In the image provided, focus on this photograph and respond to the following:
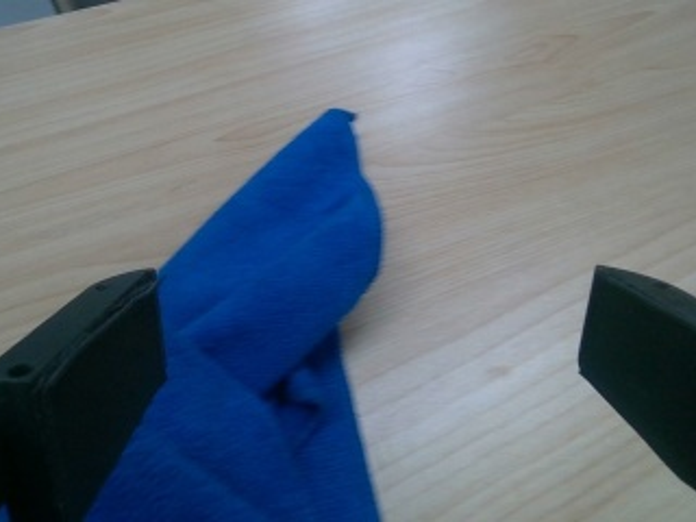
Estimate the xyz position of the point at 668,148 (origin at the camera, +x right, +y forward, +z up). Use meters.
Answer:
(0.177, 0.269, 0.062)

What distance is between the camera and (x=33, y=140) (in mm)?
258

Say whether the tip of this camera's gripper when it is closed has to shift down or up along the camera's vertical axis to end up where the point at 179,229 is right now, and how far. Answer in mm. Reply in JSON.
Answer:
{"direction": "up", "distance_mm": 23}

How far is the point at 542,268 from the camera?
0.221 m

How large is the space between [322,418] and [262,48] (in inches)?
9.80

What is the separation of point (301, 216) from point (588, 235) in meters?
0.138

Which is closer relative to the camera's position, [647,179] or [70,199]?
[70,199]

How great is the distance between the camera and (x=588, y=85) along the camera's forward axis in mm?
300

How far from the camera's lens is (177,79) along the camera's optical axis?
0.961ft

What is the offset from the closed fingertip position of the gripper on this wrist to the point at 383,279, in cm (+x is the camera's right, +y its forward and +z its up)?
(1.3, 10.1, -0.1)

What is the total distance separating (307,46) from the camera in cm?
31.7

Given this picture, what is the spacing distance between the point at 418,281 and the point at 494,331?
0.038 metres

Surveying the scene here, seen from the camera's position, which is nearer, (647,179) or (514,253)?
(514,253)

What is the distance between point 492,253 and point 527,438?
0.274ft

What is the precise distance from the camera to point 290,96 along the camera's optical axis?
0.286 meters

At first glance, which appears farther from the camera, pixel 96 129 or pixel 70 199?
pixel 96 129

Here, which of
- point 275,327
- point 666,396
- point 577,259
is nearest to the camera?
point 666,396

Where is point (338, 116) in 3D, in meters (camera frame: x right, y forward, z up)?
(-0.005, 0.245, 0.075)

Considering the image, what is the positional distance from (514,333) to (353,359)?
6.9cm

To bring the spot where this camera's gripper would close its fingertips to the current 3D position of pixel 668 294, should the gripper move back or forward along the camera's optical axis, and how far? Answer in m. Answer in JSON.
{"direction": "back", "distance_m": 0.030}

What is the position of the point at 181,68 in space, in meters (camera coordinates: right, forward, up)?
(-0.108, 0.300, 0.125)

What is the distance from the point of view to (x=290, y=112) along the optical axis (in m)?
0.278

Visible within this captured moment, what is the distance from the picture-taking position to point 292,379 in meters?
0.174

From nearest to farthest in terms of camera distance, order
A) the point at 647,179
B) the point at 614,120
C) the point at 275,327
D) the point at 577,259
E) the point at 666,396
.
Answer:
the point at 666,396 < the point at 275,327 < the point at 577,259 < the point at 647,179 < the point at 614,120

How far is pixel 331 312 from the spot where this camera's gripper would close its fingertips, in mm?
65

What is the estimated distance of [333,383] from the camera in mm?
183
